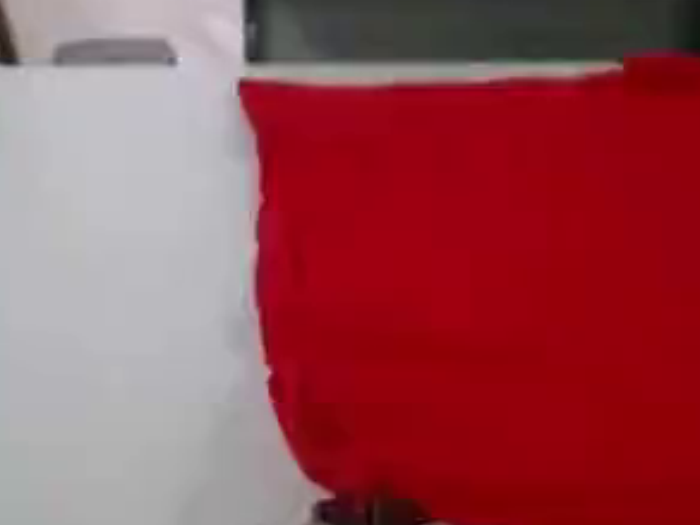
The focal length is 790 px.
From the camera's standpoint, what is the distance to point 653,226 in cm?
42.0

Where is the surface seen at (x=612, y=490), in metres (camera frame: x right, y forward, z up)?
(0.086, 0.259, -0.075)

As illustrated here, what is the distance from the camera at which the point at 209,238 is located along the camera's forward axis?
1.297 feet

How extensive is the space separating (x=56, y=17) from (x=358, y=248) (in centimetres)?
168.1

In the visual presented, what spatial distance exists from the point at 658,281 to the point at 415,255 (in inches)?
4.45

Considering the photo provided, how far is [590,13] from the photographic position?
1.688 m

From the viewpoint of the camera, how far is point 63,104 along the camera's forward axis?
0.547m

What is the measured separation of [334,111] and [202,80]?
0.377ft

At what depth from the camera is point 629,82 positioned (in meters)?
0.619

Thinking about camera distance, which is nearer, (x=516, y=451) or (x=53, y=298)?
(x=516, y=451)

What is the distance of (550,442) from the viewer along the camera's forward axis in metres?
0.278

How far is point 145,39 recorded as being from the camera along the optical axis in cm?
171.1

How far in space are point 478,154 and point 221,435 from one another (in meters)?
0.280

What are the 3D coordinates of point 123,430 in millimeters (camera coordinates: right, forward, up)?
(-80, 274, -60)

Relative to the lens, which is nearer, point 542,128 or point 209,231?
point 209,231

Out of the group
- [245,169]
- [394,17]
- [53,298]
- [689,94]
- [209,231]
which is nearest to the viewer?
[53,298]

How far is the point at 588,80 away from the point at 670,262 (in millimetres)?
262

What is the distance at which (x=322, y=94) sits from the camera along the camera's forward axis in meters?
0.574

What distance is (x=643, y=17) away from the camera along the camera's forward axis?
1.705 metres

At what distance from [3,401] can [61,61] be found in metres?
1.451

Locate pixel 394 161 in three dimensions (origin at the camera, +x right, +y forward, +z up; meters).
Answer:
(0.026, 0.481, 0.060)

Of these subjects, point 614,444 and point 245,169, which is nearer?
point 614,444

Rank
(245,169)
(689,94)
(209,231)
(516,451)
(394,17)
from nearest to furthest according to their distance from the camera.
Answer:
(516,451) < (209,231) < (245,169) < (689,94) < (394,17)
